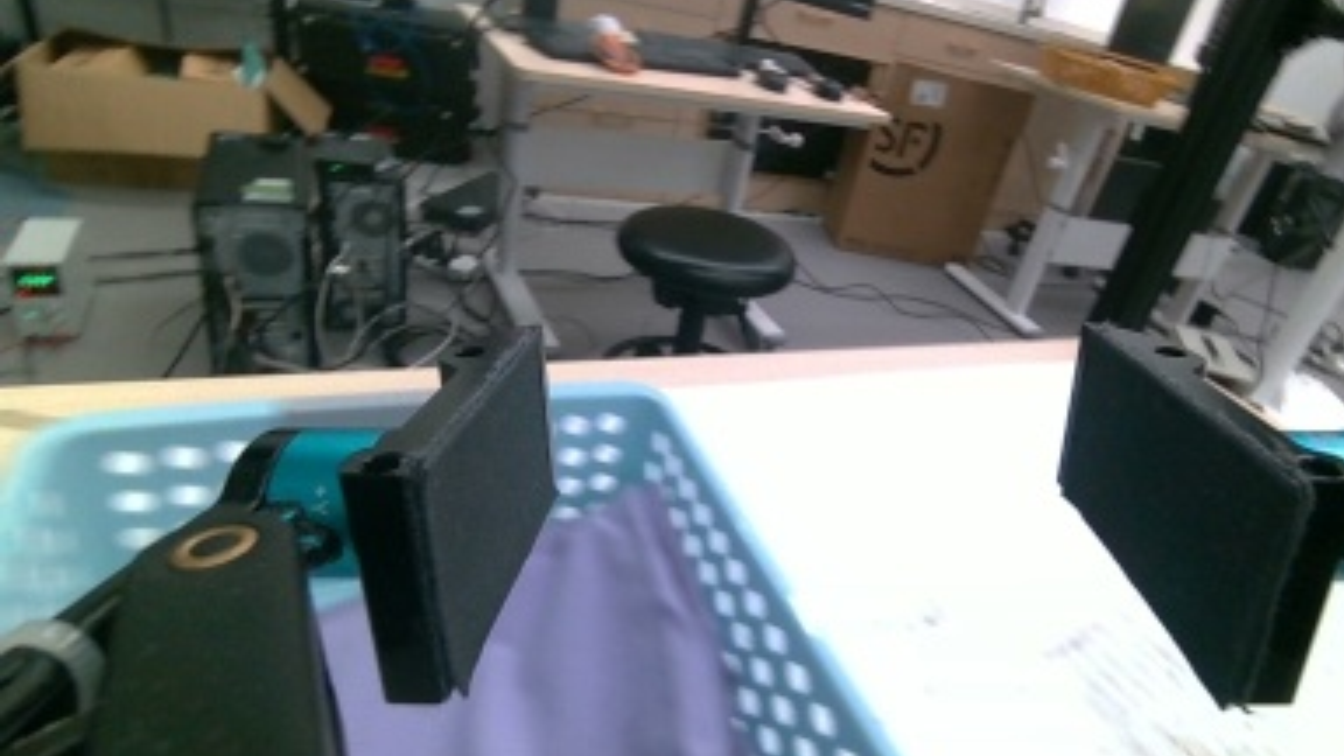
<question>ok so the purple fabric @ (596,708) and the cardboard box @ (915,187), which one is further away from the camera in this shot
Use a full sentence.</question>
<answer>In terms of distance to the camera, between the purple fabric @ (596,708) and the cardboard box @ (915,187) the larger belongs to the cardboard box.</answer>
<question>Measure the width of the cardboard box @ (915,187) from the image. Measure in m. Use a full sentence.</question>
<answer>The width of the cardboard box @ (915,187) is 0.556 meters.</answer>
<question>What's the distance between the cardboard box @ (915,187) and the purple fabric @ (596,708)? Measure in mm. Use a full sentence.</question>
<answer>The distance from the cardboard box @ (915,187) to the purple fabric @ (596,708) is 2646 millimeters.</answer>
